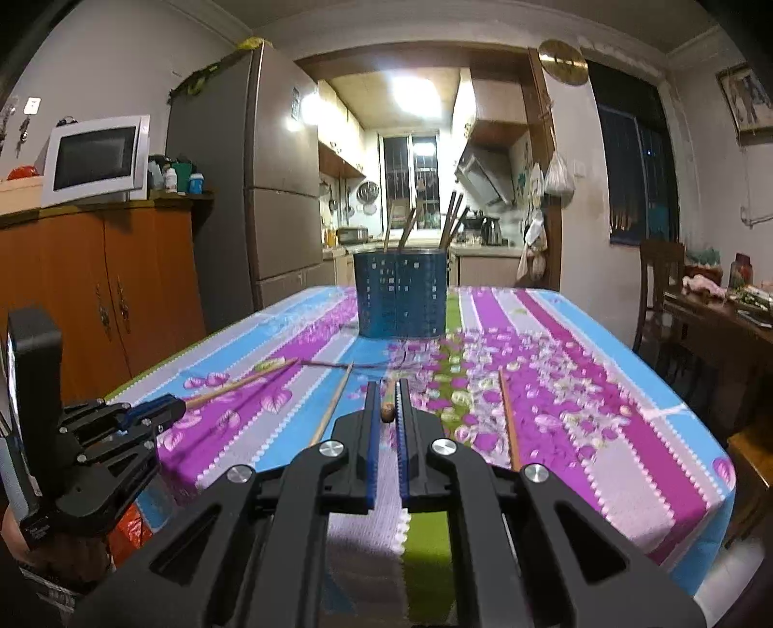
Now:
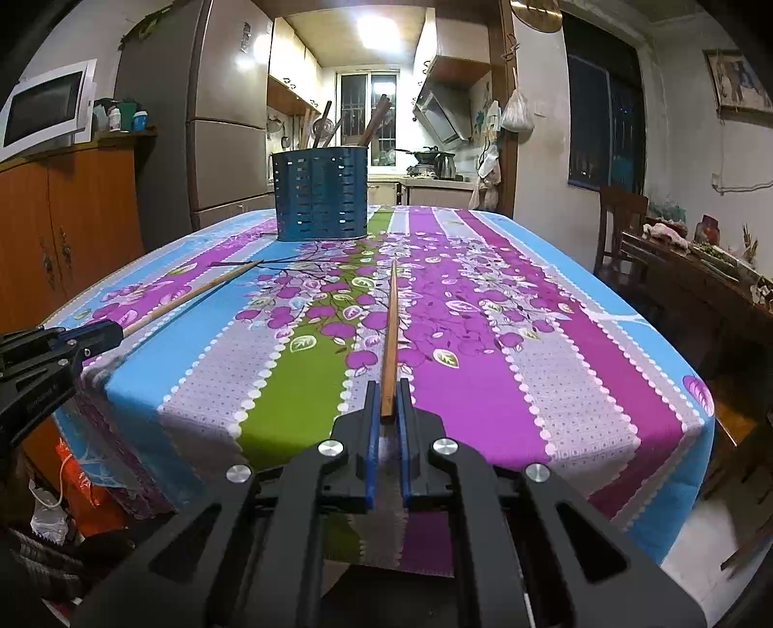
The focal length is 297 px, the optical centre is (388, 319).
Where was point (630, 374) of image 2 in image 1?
[673, 468]
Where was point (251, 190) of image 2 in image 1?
[308, 259]
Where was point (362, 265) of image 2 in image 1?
[454, 376]
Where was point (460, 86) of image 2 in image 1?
[500, 147]
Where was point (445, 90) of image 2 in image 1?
[486, 152]
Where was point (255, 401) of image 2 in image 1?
[408, 524]
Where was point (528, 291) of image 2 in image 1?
[596, 397]
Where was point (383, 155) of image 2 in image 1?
[428, 218]
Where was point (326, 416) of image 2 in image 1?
hidden
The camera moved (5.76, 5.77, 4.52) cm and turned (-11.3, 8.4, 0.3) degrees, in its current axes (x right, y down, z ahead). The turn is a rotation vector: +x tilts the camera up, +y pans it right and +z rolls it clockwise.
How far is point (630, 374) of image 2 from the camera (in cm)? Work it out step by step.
Match in image 1: (673, 468)
Lens distortion: too large to triangulate
Estimated depth ~ 15.3 cm
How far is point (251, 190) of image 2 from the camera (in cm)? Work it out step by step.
Match in image 1: (308, 259)
Lens distortion: too large to triangulate
Estimated depth ~ 117.4 cm
